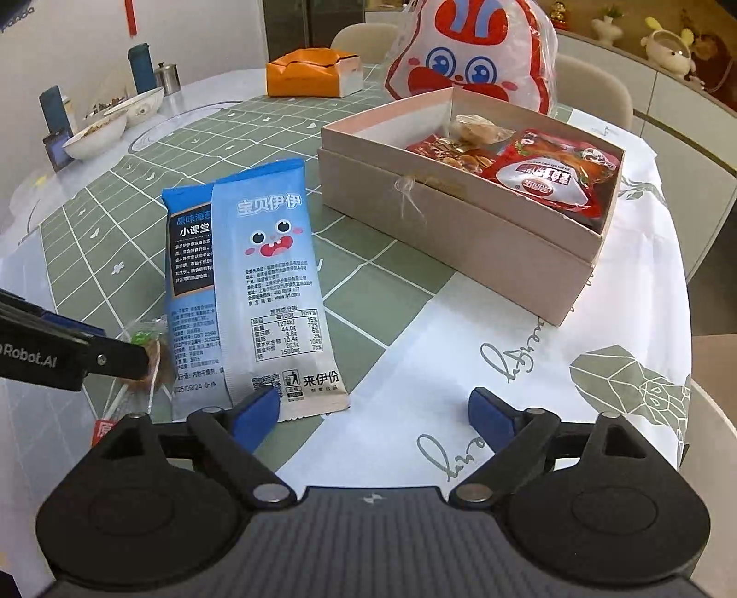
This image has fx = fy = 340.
I want to know how far the long blue-and-white foil snack packet at (272, 285) is from the camera.
Answer: Roughly 16.5cm.
I want to know how far the surface at (616, 385) is from the camera.
Answer: Roughly 14.9cm.
I want to know how far the surface at (353, 279) is from the camera.
Answer: Roughly 21.0cm.
I want to know how far the surface at (466, 205) is from the camera.
Answer: Roughly 17.9cm.
I want to know how far the open pale-pink cardboard box at (461, 230) is from the camera.
Answer: Roughly 19.3cm.
I want to know how far the surface at (289, 241) is from the camera.
Answer: Roughly 17.4cm.
